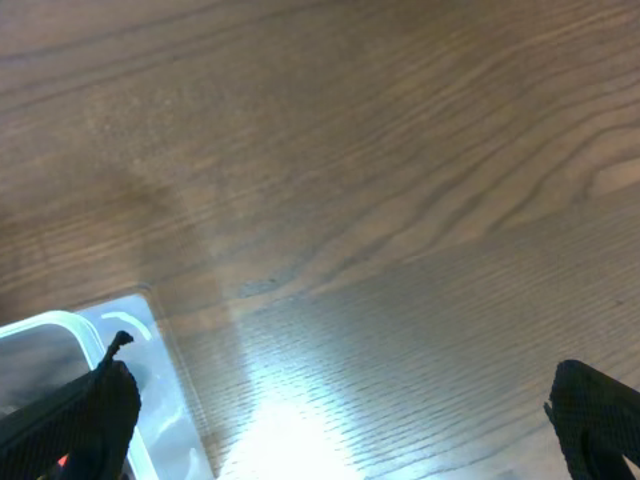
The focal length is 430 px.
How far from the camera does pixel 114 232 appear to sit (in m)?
0.324

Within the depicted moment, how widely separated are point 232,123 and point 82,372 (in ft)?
0.719

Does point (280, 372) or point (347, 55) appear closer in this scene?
point (347, 55)

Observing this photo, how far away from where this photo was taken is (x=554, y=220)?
0.310 metres

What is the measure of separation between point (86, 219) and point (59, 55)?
0.388 feet

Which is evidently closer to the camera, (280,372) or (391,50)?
(391,50)

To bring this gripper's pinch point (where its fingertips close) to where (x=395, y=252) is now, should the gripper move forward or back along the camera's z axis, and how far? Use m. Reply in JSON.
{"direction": "forward", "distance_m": 0.222}

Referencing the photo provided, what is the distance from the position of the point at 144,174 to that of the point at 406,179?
190 mm

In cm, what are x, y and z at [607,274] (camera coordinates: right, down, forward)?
(21.5, 2.5, 31.1)

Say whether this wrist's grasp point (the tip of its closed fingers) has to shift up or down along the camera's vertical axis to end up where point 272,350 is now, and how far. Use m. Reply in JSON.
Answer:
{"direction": "down", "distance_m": 0.048}

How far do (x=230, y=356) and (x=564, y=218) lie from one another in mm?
269

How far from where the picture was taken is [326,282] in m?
0.321

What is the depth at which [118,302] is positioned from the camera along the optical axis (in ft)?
1.077

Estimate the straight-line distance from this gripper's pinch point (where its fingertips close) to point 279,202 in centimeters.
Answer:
23.3

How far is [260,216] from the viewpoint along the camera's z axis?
0.319 metres

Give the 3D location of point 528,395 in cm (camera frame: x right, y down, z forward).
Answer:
(15.9, 11.8, 32.1)

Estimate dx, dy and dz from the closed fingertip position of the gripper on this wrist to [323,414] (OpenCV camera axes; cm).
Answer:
(-0.1, 9.8, 23.4)

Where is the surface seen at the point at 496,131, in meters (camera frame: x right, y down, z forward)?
(0.128, -0.079, 0.306)

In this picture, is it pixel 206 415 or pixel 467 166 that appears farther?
pixel 206 415

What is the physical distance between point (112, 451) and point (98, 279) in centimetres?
26.7

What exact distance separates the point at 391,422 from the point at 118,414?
0.274 m

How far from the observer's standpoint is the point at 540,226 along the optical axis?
1.019ft

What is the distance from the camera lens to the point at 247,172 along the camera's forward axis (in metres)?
0.317

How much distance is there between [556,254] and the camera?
0.312 meters

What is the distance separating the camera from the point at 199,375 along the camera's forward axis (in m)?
0.331
